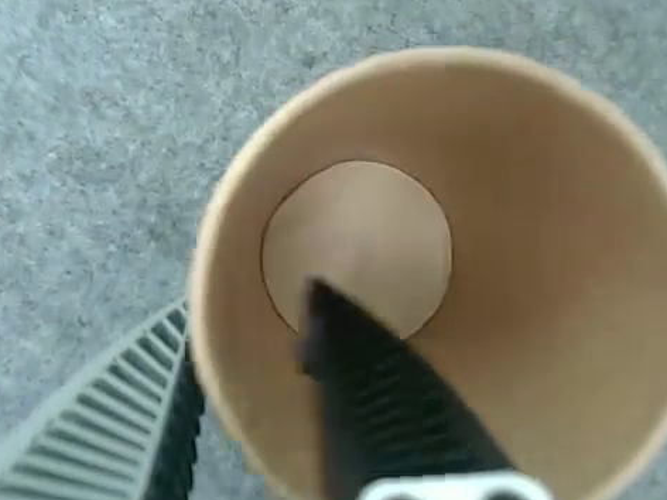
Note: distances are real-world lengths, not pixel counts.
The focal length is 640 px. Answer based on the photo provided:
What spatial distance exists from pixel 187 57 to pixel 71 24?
3.2 centimetres

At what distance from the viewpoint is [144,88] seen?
171 mm

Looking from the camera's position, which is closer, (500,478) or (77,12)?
(500,478)

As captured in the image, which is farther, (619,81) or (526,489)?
(619,81)

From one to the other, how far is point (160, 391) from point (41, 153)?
0.299 ft

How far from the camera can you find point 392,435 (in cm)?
9.3

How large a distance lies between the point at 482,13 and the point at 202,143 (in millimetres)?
102

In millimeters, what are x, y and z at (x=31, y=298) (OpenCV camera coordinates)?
(-75, 12, 155)

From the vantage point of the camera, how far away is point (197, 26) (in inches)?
6.98

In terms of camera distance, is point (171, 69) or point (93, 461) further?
point (171, 69)

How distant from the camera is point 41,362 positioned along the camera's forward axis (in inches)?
6.06

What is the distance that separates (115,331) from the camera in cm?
16.0

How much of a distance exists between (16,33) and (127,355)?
0.346 feet

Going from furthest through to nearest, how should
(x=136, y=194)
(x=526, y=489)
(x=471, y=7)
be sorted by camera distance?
(x=471, y=7), (x=136, y=194), (x=526, y=489)

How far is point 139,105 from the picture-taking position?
0.170 m

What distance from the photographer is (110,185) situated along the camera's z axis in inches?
6.48

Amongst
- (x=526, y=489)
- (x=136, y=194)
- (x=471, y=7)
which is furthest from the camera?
(x=471, y=7)

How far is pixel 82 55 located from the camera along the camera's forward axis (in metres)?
0.166

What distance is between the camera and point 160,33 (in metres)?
0.174

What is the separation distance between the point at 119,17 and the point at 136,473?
5.17 inches

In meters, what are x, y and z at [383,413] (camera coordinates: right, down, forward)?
(0.007, 0.024, 0.097)

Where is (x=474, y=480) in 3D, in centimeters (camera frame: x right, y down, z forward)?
(1.7, 2.9, 8.2)
